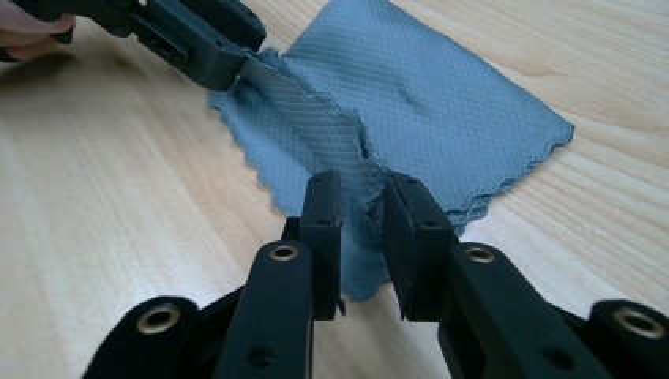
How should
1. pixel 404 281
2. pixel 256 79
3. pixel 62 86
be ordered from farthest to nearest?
pixel 62 86 > pixel 256 79 > pixel 404 281

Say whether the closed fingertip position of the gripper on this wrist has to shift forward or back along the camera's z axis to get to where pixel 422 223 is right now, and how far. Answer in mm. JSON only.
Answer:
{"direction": "back", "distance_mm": 42}

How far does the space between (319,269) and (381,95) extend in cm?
11.3

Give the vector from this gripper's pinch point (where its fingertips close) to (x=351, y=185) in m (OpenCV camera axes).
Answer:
(-0.003, -0.008, 0.005)

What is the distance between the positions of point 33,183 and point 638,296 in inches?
9.54

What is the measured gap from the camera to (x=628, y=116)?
15.2cm

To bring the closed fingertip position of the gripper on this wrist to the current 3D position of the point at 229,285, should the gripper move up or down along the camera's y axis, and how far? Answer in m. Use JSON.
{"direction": "down", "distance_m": 0.028}

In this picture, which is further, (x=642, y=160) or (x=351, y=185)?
(x=642, y=160)

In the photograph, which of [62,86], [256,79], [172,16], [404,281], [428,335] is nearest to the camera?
[404,281]

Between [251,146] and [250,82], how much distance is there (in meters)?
0.035

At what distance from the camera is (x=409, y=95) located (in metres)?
0.159

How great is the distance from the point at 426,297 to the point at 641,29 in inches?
8.48

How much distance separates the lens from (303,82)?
14.0 centimetres

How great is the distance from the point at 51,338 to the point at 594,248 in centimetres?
19.0

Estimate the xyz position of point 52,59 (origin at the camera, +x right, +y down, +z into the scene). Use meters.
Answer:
(-0.175, -0.081, 0.211)

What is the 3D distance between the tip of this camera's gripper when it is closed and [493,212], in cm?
5.3

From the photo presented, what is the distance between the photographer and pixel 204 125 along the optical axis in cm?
16.9

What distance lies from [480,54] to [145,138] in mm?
178

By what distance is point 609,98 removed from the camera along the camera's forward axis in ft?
0.521

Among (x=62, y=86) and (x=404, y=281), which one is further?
(x=62, y=86)

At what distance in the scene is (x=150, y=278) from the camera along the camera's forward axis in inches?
4.94

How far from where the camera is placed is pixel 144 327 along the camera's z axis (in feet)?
0.175

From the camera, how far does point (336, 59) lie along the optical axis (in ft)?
0.560

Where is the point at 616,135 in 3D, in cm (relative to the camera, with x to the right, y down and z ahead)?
(12.1, -2.3, 14.6)

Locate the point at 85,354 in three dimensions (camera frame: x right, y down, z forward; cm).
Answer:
(-8.2, 5.4, 11.2)

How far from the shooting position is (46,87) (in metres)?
0.196

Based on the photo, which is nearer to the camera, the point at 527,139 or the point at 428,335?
the point at 428,335
